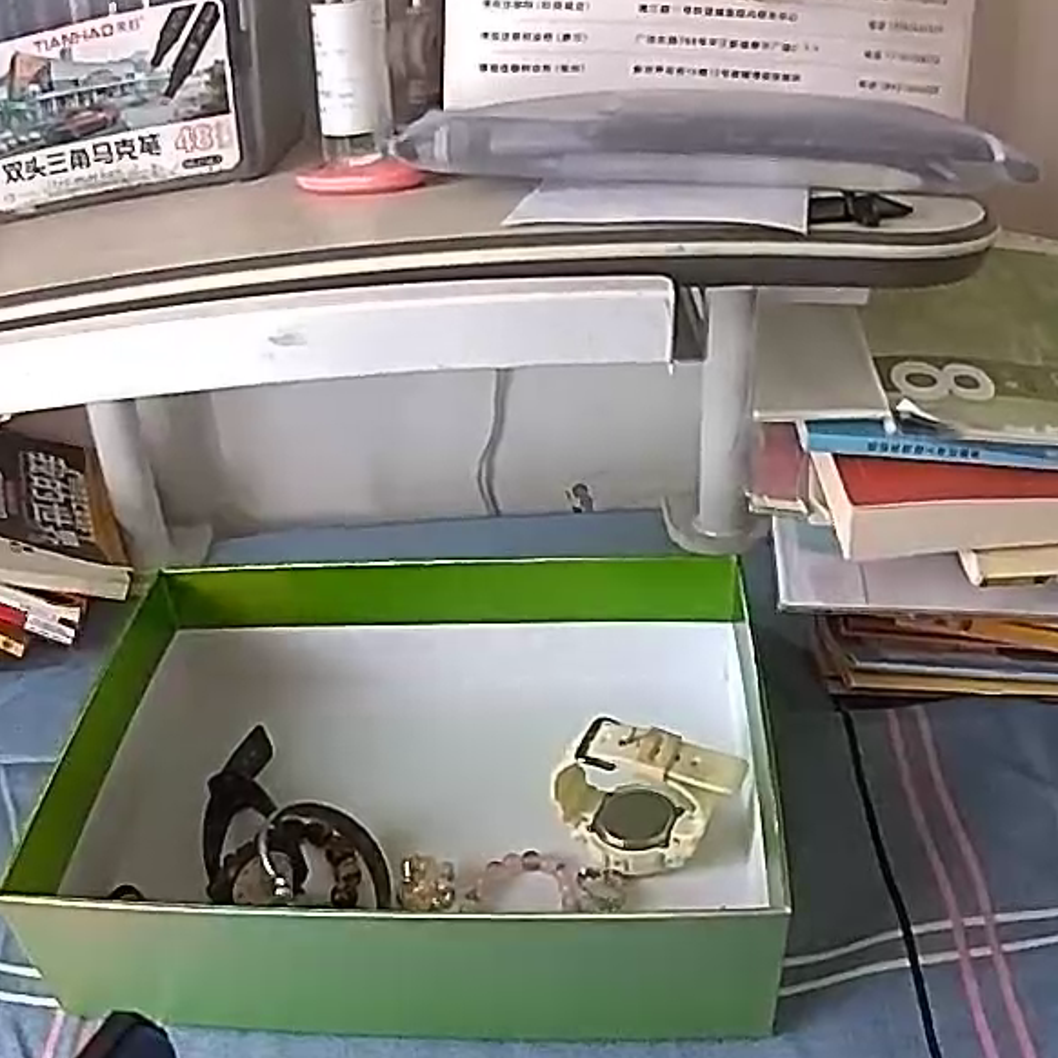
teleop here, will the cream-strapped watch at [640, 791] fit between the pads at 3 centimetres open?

nope

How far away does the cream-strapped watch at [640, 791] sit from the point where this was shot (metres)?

Maybe 0.462 metres.

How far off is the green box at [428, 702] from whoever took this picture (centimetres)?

I'd say 52.5 centimetres.

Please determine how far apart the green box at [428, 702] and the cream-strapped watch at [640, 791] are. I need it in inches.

That's roughly 4.9 inches.

